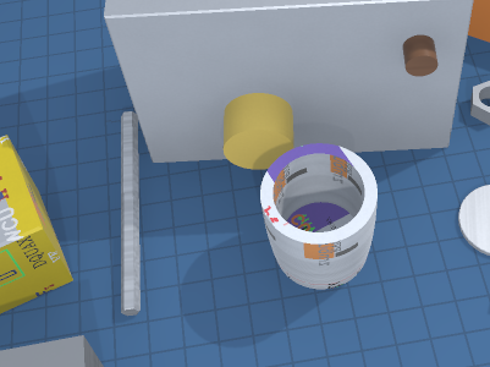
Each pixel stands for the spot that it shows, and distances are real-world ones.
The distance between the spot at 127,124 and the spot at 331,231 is 9.5 centimetres.
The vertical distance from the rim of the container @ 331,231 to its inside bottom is 2.6 centimetres.
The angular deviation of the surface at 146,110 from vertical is 0°.
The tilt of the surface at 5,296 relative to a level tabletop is 90°.
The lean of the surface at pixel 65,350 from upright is 90°.
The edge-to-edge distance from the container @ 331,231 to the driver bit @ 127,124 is 4.2 centimetres.
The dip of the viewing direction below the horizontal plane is 58°.
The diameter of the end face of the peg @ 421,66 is 0.9 centimetres.
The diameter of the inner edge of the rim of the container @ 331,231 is 2.6 centimetres.
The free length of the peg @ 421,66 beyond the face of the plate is 0.8 centimetres.
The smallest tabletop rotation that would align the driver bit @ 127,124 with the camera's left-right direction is 85°.
